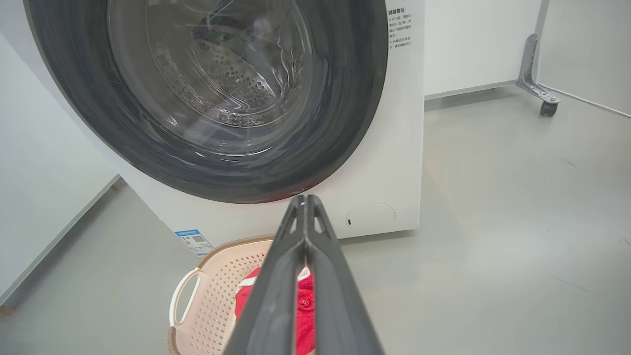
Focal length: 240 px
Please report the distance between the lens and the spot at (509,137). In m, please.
~0.783 metres
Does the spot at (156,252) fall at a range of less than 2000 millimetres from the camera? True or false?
true
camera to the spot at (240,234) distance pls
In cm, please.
~58.4 centimetres
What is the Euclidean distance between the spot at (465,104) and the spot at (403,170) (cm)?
~80.9 centimetres
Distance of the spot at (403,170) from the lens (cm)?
~46.9 centimetres
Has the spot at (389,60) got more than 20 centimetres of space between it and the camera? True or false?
true
